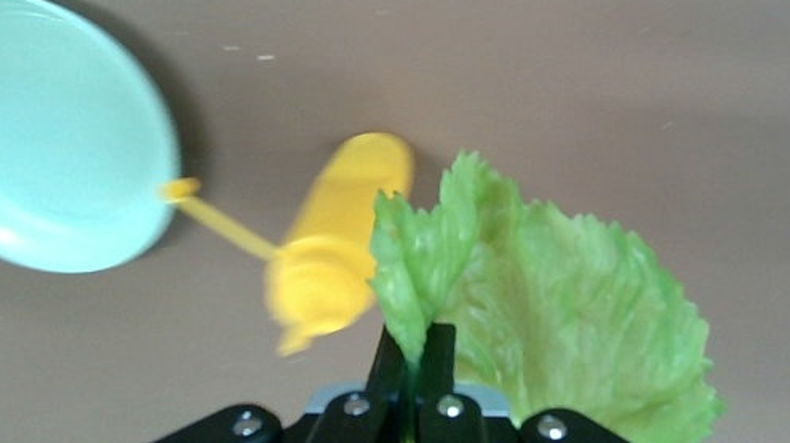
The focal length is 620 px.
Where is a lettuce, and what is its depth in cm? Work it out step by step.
Position in the image: (563, 307)
Edges: (374, 228), (721, 402)
Apparent span = √((721 − 374)² + (402 − 228)²) = 388 px
Physical span ≈ 11.0 cm
Depth = focal length × physical span / apparent span = 620 × 11.0 / 388 = 17.6 cm
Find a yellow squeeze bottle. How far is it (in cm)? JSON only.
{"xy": [322, 267], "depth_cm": 26.3}
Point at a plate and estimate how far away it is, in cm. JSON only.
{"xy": [63, 139], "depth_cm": 42.2}
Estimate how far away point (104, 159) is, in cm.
42.4
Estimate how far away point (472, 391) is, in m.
0.135
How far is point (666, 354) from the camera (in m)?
0.166
